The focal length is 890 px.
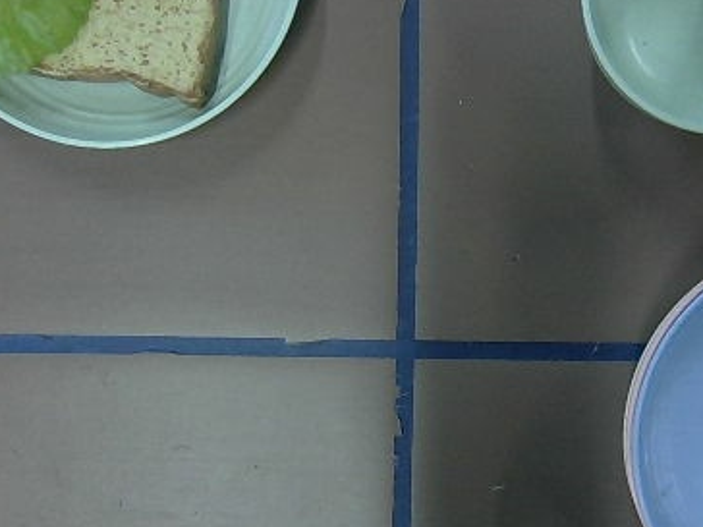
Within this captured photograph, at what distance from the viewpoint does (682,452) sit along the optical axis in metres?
0.46

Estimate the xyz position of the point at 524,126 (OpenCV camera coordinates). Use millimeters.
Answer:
(92, -73, 472)

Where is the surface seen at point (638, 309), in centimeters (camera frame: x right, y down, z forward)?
(15.3, 2.5, 47.1)

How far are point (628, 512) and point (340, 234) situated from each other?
21.6 centimetres

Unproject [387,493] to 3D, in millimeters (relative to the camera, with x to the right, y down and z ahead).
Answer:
(19, 124, 479)

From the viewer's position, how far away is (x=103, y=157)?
48.4cm

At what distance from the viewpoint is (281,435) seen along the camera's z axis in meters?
0.48

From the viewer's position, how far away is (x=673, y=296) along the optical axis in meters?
0.47

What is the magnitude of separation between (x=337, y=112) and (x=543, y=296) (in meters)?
0.15

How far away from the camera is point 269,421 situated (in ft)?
1.58

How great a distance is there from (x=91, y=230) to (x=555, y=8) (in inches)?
10.73

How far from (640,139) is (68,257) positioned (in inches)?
12.24

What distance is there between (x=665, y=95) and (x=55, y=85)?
317mm

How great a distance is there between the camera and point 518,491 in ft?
1.56

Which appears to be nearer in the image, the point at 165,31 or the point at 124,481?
the point at 165,31

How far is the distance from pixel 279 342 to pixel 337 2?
183 mm

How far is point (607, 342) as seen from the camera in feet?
1.55

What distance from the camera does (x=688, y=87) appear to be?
1.511ft

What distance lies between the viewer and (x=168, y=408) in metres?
0.48
